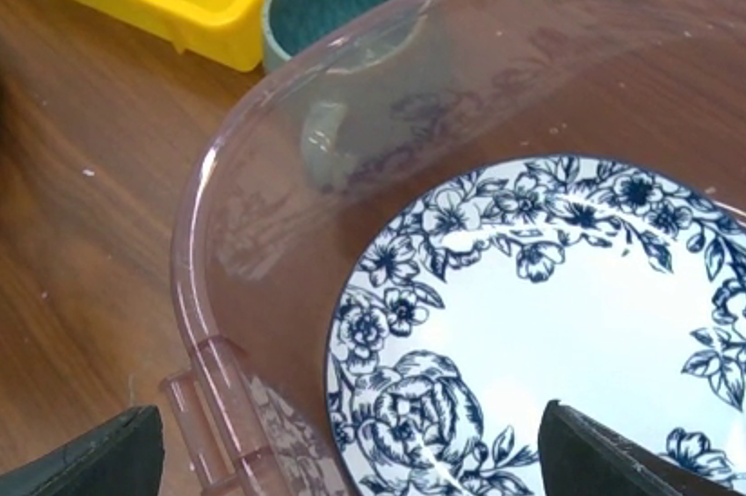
Q: Would cropping away the right half of the photo leave the part of the blue-patterned plate at (x=583, y=283) in it?
A: no
Q: Is it false that the blue-patterned plate at (x=583, y=283) sits right of the photo's centre?
A: no
